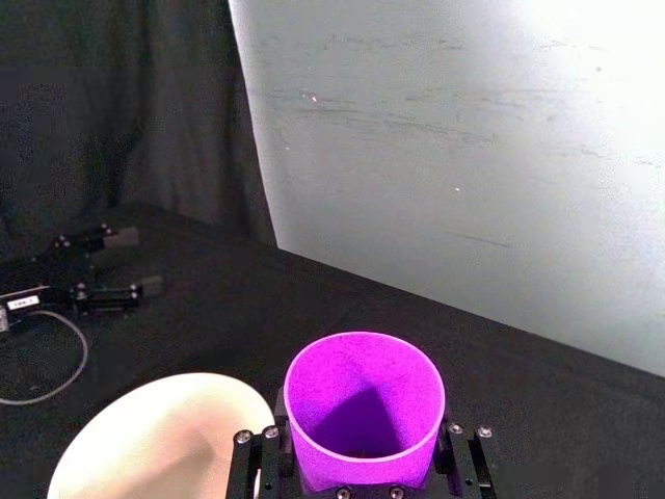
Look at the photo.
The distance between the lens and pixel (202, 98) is 0.867 m.
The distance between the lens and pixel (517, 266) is 0.742 m.
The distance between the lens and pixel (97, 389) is 0.414 m.
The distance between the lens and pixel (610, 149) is 0.589 m.
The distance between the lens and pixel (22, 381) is 0.426 m.
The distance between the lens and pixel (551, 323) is 0.754 m.
